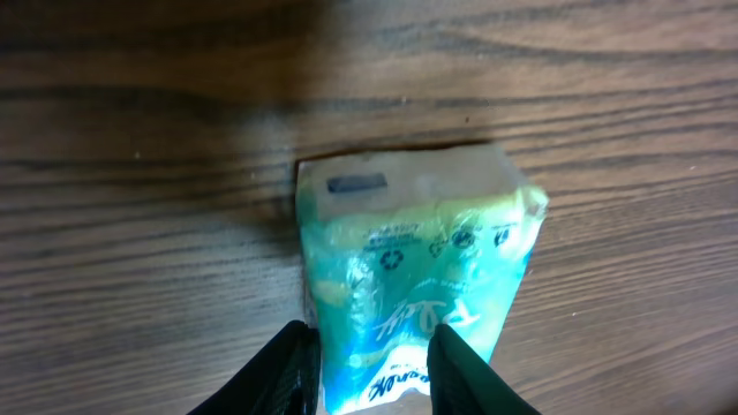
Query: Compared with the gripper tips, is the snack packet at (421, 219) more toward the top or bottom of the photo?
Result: The snack packet at (421, 219) is nearer the top of the photo than the gripper tips.
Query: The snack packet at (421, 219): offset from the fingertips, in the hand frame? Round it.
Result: Right 1 centimeter, up 4 centimeters and back 0 centimeters.
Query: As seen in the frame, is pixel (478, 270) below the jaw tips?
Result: No.
